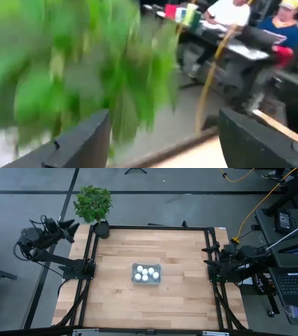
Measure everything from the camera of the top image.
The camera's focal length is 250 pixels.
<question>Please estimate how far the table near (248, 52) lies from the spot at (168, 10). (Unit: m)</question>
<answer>About 1.08 metres.</answer>
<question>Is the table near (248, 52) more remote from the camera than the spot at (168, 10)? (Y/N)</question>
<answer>N</answer>
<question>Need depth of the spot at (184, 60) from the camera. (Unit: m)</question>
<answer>It's about 3.88 metres away.</answer>
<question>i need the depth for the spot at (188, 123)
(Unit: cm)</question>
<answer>The depth is 260 centimetres.</answer>
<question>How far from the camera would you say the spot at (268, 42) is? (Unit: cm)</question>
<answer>It's roughly 239 centimetres from the lens.</answer>
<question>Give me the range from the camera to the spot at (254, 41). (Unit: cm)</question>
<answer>I'd estimate 249 centimetres.</answer>
